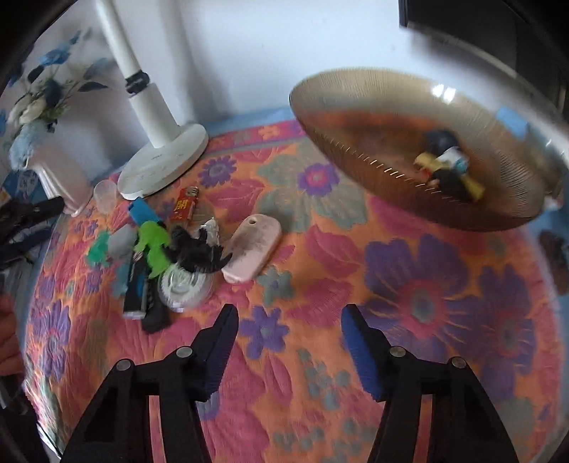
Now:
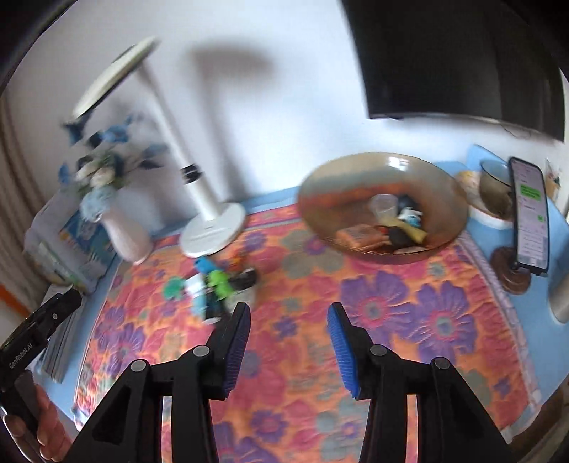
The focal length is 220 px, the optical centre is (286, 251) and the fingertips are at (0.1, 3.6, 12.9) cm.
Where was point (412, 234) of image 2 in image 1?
[467, 184]
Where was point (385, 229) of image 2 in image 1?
[429, 172]
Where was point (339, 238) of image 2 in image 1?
[360, 169]
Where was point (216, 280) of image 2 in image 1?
[148, 239]
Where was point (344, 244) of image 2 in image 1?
[370, 179]
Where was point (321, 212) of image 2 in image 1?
[328, 131]
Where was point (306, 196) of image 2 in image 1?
[299, 107]
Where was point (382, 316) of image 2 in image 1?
[436, 318]
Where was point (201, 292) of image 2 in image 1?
[127, 257]
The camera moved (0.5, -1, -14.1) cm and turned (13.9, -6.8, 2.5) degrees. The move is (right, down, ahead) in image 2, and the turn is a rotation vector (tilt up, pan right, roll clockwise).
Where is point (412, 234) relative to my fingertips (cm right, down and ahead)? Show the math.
Match in image 1: (467, 184)
Lens distortion: too large to triangulate
Depth ≈ 28.1 cm
Right of the camera ≈ 18.3 cm
Down from the camera ≈ -2.6 cm
From the fingertips = (right, down, depth) - fingertips = (18.3, -2.6, 28.1) - (0.1, 3.6, 12.9) = (18.2, -6.2, 15.2) cm
Between the fingers? no
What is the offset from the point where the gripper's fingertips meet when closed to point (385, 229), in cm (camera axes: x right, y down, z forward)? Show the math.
Match in image 1: (429, 172)
Lens distortion: too large to triangulate
Depth ≈ 30.3 cm
Right of the camera ≈ 14.7 cm
Down from the camera ≈ -3.3 cm
From the fingertips = (right, down, depth) - fingertips = (14.7, -3.3, 30.3) - (0.1, 3.6, 12.9) = (14.6, -6.9, 17.4) cm
Between the fingers? no
